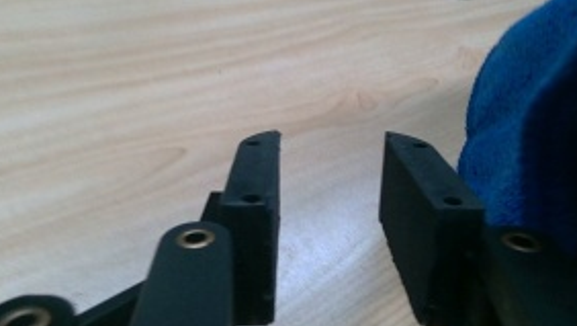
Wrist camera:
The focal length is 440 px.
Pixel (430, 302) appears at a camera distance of 8 centimeters.
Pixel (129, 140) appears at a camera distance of 19 centimeters.
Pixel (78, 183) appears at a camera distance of 18 centimeters.
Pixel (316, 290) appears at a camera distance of 17 centimeters.
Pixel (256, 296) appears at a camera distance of 8 centimeters.
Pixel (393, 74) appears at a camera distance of 26 centimeters.
